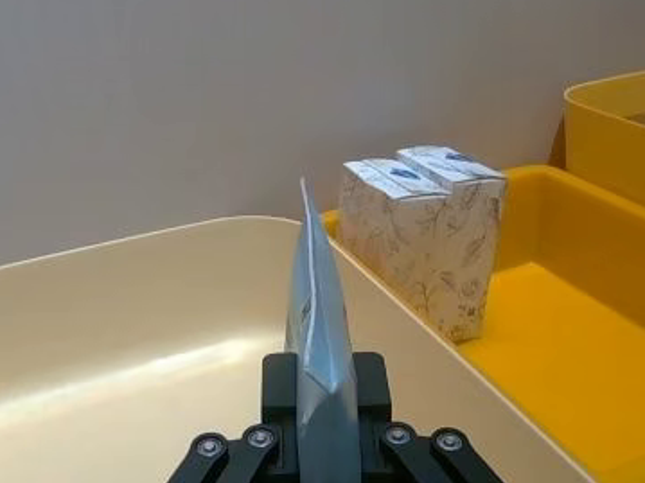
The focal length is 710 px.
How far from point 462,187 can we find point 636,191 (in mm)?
115

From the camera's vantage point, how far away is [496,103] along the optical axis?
0.450 metres

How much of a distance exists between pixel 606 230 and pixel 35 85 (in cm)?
32.6

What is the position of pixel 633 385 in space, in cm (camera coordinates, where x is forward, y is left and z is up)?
(37.2, -16.2, -7.5)

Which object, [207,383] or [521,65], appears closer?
[207,383]

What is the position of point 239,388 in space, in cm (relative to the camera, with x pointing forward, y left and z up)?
(38.6, 4.5, -8.1)

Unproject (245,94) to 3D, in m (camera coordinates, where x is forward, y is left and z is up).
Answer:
(0.381, 0.042, 0.080)

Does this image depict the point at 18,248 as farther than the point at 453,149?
No

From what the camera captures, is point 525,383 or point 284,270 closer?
point 525,383

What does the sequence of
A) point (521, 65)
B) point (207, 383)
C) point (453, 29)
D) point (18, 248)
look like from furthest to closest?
point (521, 65) → point (453, 29) → point (207, 383) → point (18, 248)

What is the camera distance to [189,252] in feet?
1.294

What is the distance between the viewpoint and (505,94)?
1.474ft

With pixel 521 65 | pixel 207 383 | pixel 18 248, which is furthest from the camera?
pixel 521 65

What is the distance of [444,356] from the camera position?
27.7cm

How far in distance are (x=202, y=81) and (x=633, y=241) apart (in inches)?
10.07

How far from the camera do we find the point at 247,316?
1.369ft

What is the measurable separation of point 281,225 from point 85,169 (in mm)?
109

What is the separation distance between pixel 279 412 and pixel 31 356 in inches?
10.43

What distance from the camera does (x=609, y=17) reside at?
0.460 meters

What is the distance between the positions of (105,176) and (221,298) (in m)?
0.097

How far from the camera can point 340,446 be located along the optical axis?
0.144 metres

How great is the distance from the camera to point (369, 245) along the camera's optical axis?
1.220 feet

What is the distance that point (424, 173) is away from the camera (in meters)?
0.383
